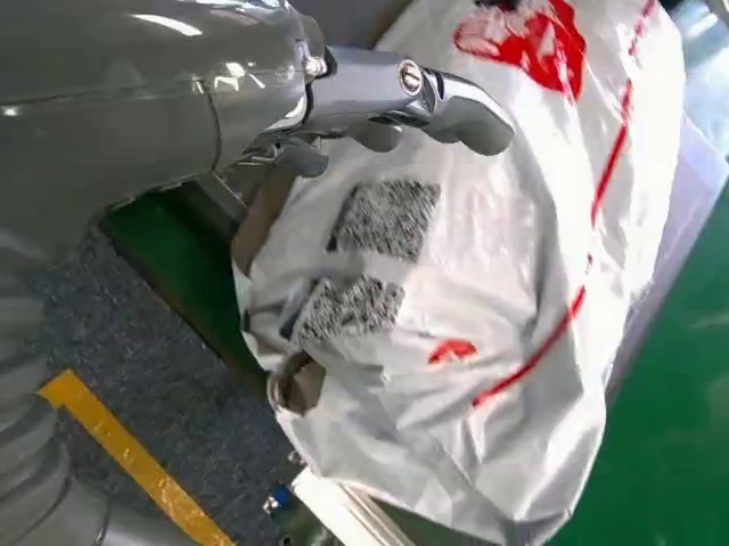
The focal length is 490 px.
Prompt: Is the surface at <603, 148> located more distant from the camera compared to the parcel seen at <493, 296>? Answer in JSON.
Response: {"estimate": true}

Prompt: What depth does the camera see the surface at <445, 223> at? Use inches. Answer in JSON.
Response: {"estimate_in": 7.2}

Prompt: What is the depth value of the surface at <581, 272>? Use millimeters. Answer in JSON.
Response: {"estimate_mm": 196}

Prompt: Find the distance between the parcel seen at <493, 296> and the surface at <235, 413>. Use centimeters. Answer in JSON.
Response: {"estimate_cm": 77.7}

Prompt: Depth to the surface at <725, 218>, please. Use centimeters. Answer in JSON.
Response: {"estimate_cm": 43.9}

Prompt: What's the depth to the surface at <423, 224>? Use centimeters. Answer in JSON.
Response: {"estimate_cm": 18.1}

